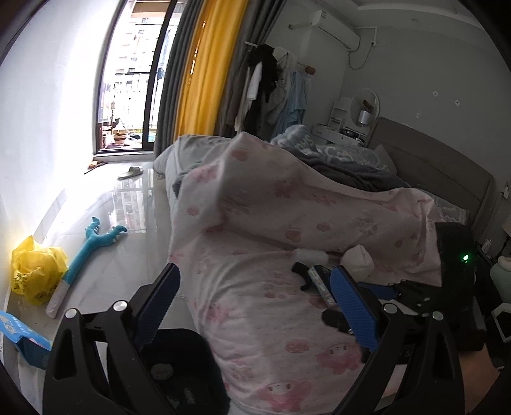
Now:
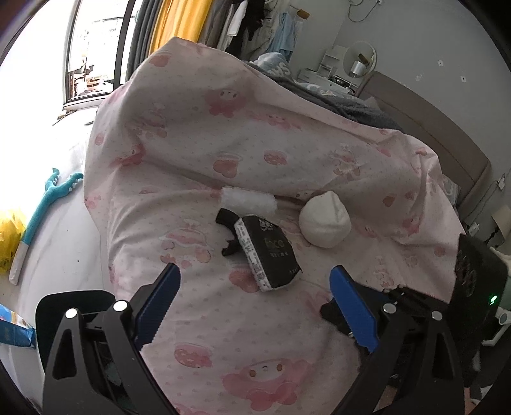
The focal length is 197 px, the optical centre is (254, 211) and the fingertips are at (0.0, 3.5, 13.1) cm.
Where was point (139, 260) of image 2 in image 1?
[248, 297]
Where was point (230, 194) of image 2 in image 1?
[301, 253]
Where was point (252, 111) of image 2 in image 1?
[302, 192]
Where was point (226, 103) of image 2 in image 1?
[285, 187]
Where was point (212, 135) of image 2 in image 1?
[281, 213]
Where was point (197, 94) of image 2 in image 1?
[269, 183]
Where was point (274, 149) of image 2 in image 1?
[321, 220]
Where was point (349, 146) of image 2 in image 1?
[368, 211]
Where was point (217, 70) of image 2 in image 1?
[278, 162]
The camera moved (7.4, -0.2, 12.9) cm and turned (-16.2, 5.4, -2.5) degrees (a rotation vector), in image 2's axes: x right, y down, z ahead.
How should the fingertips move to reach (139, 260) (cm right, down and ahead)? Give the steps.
Match in image 1: (248, 297)
Lens distortion: too large to triangulate
Estimated depth ≈ 16.6 cm
Right of the camera ≈ -11.3 cm
Down from the camera ≈ 4.8 cm
Offset = (right, down, depth) − fingertips = (-11.3, 4.8, 16.6) − (0.0, 3.5, 13.1) = (-11.3, 1.3, 3.5) cm
Would the fingertips close on that exact spot? no
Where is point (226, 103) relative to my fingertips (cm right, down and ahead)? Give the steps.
Match in image 1: (285, 187)
Lens distortion: too large to triangulate
Estimated depth ≈ 24.8 cm
Right of the camera ≈ -4.0 cm
Down from the camera ≈ -15.4 cm
Offset = (right, down, depth) − fingertips = (-4.0, -15.4, 24.8) − (0.0, 3.5, 13.1) = (-4.0, -18.9, 11.7) cm
Would the fingertips close on that exact spot? no
